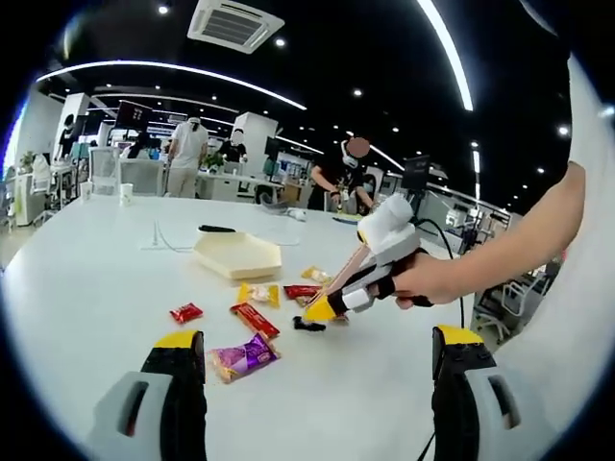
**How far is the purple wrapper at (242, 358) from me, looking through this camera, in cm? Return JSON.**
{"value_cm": 19.0}

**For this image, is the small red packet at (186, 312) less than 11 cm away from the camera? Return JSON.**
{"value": false}

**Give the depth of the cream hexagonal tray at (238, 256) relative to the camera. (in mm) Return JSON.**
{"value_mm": 461}

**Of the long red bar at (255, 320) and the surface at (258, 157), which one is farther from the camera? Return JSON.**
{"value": "surface at (258, 157)"}

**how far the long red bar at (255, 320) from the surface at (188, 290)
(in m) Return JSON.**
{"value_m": 0.135}

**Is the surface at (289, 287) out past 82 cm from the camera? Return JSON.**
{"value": false}

